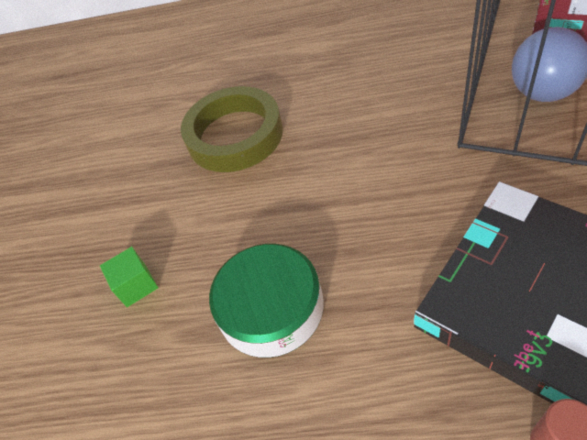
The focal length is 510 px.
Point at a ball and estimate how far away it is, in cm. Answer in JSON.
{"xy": [554, 64], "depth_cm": 44.7}
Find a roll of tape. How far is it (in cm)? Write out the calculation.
Pixel: (241, 150)
Opposite edges: (187, 147), (278, 111)
Span in the image = sqrt((278 - 187)**2 + (147 - 111)**2) = 98 px
Real span ~ 9.9 cm
Depth = focal length * real span / span in the image = 510 * 9.9 / 98 = 51.5 cm
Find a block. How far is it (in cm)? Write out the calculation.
Pixel: (128, 277)
Opposite edges: (115, 255), (140, 298)
Span in the image = sqrt((140 - 115)**2 + (298 - 255)**2) = 50 px
Real span ~ 4.2 cm
Depth = focal length * real span / span in the image = 510 * 4.2 / 50 = 42.8 cm
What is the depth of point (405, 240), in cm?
42.7
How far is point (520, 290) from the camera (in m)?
0.359
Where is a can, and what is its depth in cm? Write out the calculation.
Pixel: (267, 300)
Opposite edges: (248, 247), (284, 353)
Span in the image = sqrt((284 - 248)**2 + (353 - 247)**2) = 112 px
Real span ~ 8.7 cm
Depth = focal length * real span / span in the image = 510 * 8.7 / 112 = 39.6 cm
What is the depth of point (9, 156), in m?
0.581
